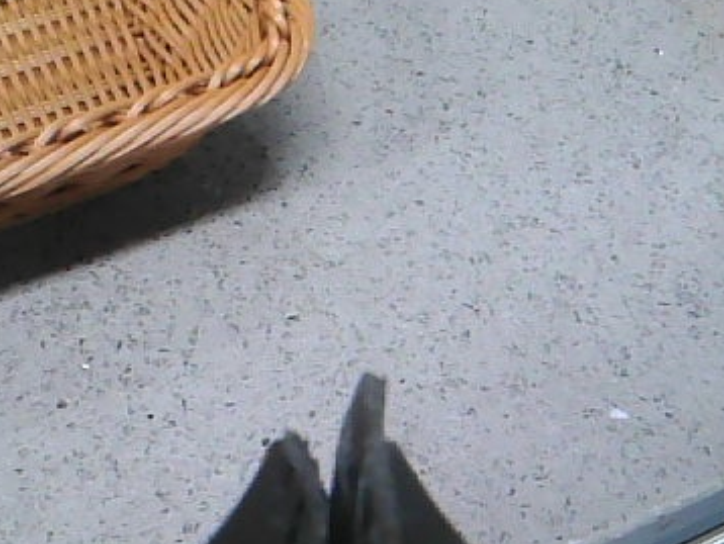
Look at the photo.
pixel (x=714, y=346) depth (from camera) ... 31.0 cm
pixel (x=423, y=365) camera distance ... 30.2 cm
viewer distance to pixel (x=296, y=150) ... 34.4 cm
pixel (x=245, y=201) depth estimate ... 33.1 cm
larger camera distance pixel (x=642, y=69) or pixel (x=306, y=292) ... pixel (x=642, y=69)
